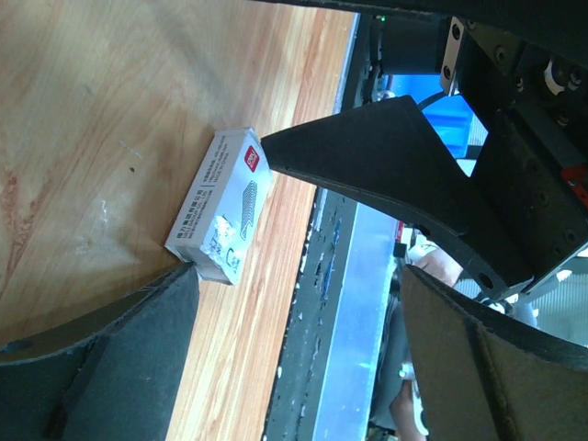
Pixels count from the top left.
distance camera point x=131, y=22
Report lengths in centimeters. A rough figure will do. Somewhere near 12 centimeters.
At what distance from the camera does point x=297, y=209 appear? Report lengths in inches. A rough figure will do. About 10 inches from the camera.
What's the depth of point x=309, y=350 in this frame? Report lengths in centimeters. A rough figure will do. Around 32 centimeters.
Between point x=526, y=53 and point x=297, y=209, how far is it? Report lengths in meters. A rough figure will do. That's roughly 0.17 meters.
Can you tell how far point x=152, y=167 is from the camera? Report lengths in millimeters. Roughly 133 millimeters.
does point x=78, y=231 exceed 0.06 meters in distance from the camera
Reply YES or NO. YES.
